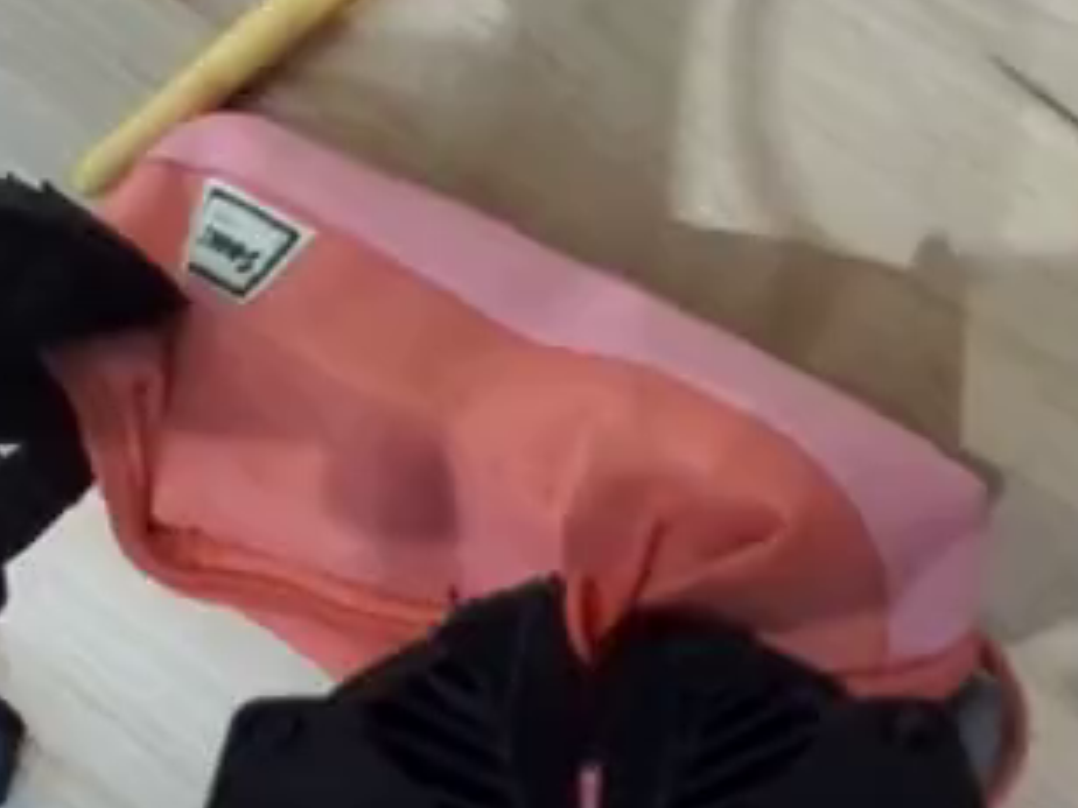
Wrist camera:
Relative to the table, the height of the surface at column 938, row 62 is 0.0 inches.
